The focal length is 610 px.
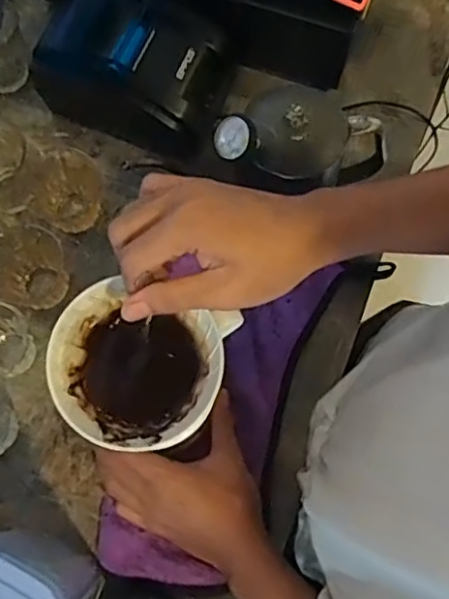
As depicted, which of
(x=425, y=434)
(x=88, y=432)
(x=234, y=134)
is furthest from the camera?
(x=234, y=134)

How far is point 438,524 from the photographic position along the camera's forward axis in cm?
28.6

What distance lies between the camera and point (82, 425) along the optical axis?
385mm

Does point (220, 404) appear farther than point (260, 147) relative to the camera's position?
Yes

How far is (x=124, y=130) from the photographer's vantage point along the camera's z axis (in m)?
0.623

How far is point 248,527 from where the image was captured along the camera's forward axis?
48.9 centimetres

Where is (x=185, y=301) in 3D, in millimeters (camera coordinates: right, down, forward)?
(-24, 0, 364)

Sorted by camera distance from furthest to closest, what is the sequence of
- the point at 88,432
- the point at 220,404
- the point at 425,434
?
the point at 220,404 → the point at 88,432 → the point at 425,434

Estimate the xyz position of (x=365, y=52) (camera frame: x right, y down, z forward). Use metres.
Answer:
(0.151, -0.267, 0.650)

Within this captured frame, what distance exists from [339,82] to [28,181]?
33.6cm

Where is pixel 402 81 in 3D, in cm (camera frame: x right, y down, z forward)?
(18.8, -23.3, 64.7)

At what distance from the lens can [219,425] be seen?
1.756 ft

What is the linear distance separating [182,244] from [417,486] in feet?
0.576

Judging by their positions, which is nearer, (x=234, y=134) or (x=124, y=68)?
(x=234, y=134)

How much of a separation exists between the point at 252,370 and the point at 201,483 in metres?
0.113

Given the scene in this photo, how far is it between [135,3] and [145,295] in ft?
1.149

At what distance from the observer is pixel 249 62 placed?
654mm

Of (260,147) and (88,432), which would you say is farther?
(260,147)

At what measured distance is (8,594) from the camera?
362 millimetres

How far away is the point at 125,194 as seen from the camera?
620 mm

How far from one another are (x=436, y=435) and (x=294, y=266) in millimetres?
119

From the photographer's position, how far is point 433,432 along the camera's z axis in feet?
1.075

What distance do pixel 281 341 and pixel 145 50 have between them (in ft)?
1.000
